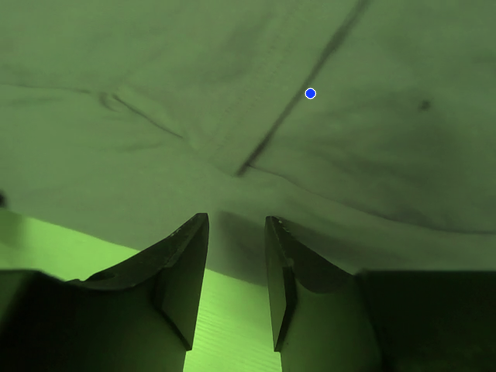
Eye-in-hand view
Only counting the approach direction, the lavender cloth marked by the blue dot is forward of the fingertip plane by 3.3 centimeters.
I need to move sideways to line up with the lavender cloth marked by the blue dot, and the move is 3.3 centimeters to the right.
